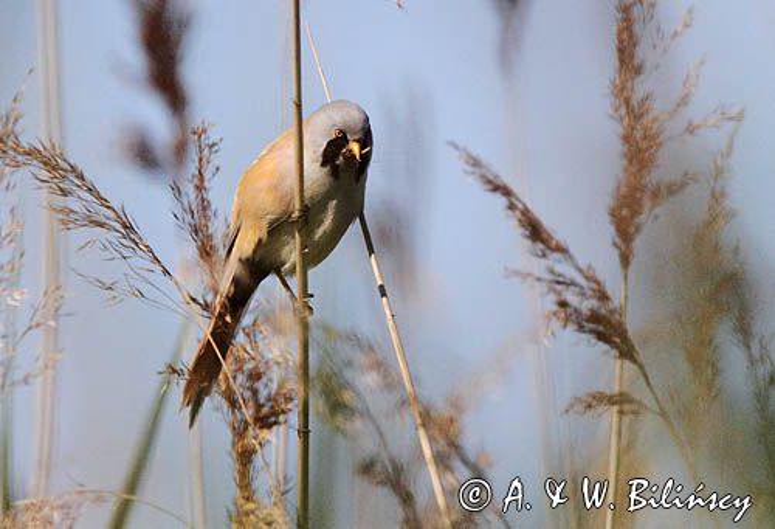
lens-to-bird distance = 64cm.
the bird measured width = 4cm.
